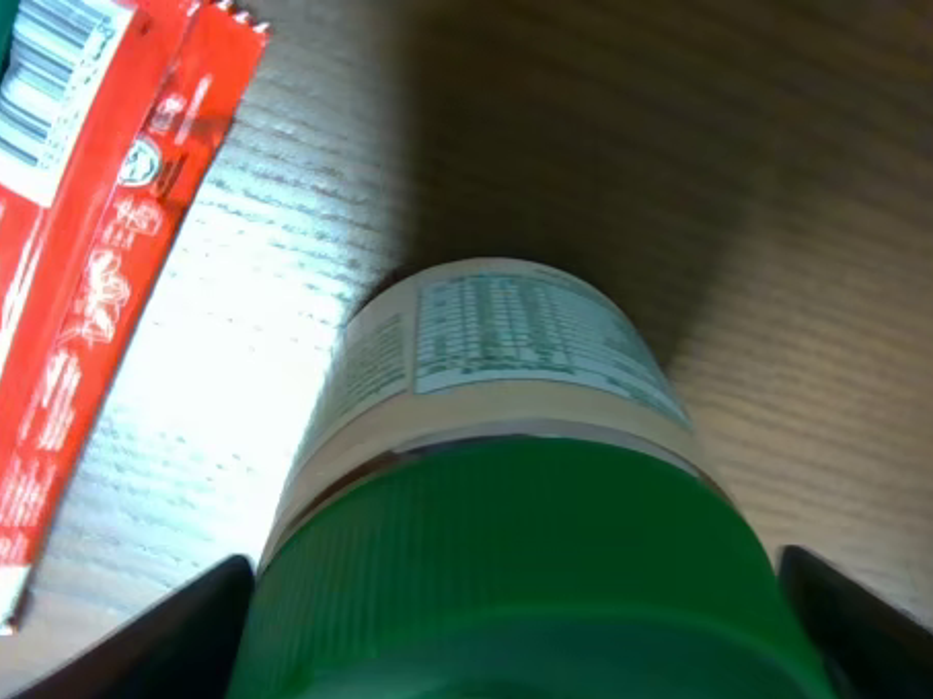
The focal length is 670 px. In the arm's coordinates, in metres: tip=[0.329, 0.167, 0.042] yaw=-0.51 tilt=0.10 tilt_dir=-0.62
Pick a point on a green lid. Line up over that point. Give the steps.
Green lid: pixel (523, 595)
Where the gripper would land: (481, 423)
Gap right in the image ≈ -0.001 m
Gap up in the image ≈ 0.031 m (measured parallel to the ground, though from here the point appears below the landing spot)
Image right, in the arm's axes = (cos(yaw), sin(yaw)) = (cos(-0.51), sin(-0.51)) = (0.873, -0.488)
Image up, in the arm's axes = (-sin(yaw), cos(yaw)) = (0.488, 0.873)
Move = gap right × image right + gap up × image up = -0.001 × (0.873, -0.488) + 0.031 × (0.488, 0.873) = (0.014, 0.028) m
New position = tip + move = (0.329, 0.167) + (0.014, 0.028) = (0.343, 0.195) m
Distance to move = √(0.014² + 0.028²) = 0.031 m
Lined up already (within 0.02 m)? 0.031 ≥ 0.02, so no
